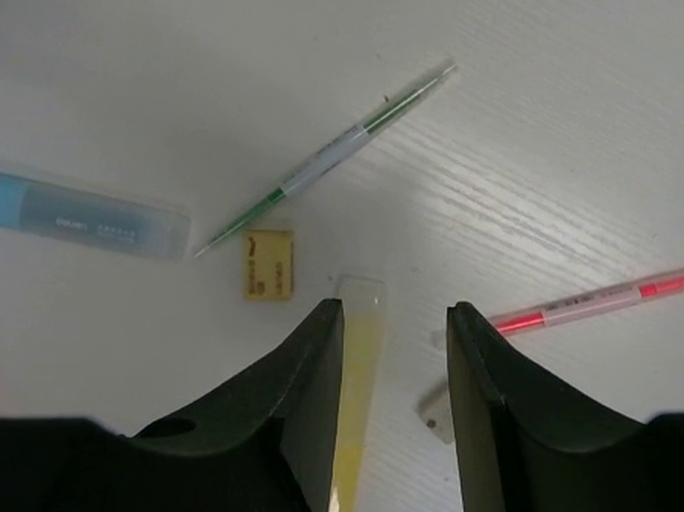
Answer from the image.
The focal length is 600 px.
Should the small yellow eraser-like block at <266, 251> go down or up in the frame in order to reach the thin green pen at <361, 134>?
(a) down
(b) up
b

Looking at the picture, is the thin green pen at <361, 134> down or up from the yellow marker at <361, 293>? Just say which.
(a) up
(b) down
a

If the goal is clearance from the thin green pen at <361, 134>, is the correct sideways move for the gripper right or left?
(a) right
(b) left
a

